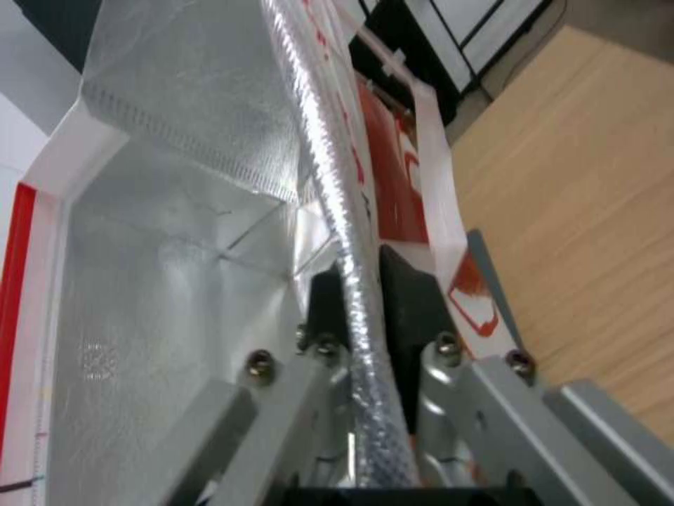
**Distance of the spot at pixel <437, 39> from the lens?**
239.3 cm

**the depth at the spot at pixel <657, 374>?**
24.4 cm

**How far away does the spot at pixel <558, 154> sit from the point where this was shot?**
43.6 cm

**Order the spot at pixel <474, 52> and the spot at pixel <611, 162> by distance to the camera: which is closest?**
the spot at pixel <611, 162>

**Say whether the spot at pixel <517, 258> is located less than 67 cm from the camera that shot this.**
yes

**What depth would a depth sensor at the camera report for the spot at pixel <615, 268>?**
30.5 cm

